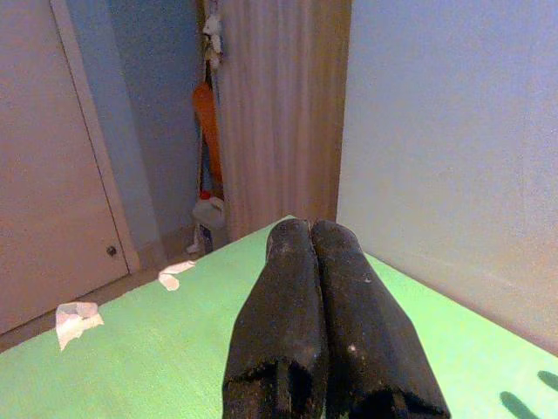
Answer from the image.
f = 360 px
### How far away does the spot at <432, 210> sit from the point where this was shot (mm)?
Roughly 418 millimetres.

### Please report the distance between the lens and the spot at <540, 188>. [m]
Estimated at 0.330 metres.

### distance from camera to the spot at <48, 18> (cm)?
I'd estimate 80.5 centimetres.

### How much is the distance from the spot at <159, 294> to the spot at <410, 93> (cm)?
roughly 37.6 centimetres

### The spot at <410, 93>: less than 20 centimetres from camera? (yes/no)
No.

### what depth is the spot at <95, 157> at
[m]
0.970 metres.

